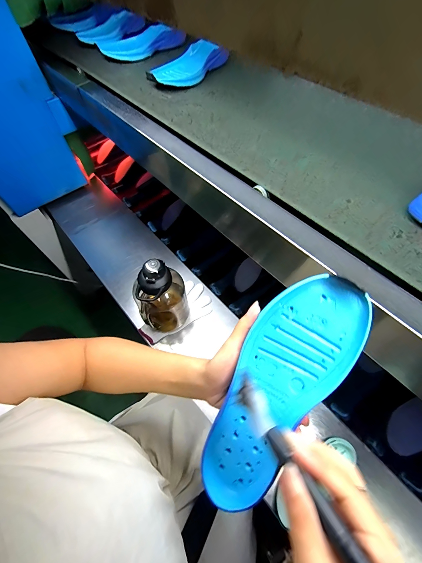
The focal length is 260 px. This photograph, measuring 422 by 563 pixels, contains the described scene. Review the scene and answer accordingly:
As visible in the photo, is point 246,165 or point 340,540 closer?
point 340,540

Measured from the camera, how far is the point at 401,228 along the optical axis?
1.160ft

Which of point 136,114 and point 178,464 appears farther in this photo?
point 136,114

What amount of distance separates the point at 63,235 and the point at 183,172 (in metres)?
0.586

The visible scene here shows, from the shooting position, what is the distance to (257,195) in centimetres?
39.6

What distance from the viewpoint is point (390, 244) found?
0.339 meters

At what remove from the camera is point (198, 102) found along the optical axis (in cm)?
55.6

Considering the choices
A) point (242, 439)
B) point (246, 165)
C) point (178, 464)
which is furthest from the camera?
point (246, 165)

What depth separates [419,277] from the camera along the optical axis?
310mm

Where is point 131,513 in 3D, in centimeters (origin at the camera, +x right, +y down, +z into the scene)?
(-6.3, 18.2, 20.2)

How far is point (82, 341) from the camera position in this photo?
0.357 metres

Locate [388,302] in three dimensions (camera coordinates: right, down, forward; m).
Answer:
(0.199, 0.023, 0.288)

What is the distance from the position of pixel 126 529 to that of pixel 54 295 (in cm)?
113.8

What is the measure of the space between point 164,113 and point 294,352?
0.529 m

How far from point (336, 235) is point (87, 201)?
3.086 ft

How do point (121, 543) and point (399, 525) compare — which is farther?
point (399, 525)

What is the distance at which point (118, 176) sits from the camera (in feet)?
3.469

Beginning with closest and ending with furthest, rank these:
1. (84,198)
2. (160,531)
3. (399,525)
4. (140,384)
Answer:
(160,531)
(140,384)
(399,525)
(84,198)

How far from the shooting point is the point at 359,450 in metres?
0.553

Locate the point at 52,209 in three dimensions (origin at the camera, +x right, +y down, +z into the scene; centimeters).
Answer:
(-57.2, -26.2, 92.7)

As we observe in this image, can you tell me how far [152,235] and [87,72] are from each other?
1.500ft

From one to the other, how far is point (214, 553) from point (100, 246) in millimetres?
821

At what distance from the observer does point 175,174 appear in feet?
3.824
